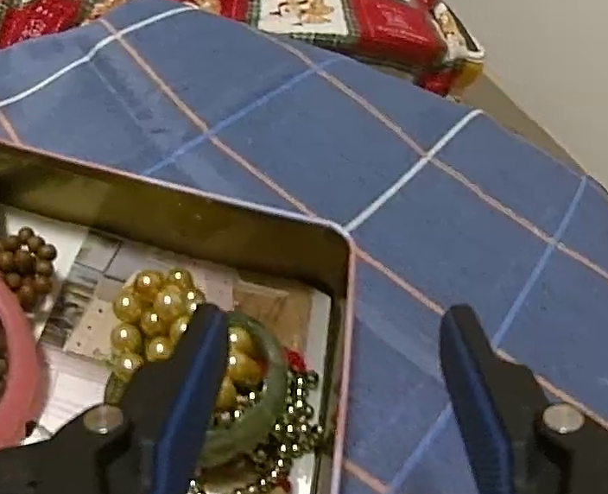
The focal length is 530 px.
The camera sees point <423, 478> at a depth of 19.1 cm.
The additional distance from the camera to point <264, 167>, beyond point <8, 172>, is 7.4 cm.
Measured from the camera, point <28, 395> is 16.8 cm away.
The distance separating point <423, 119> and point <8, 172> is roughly 24.8 cm.
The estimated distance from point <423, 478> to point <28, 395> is 15.1 cm.
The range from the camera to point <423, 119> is 32.9 cm.
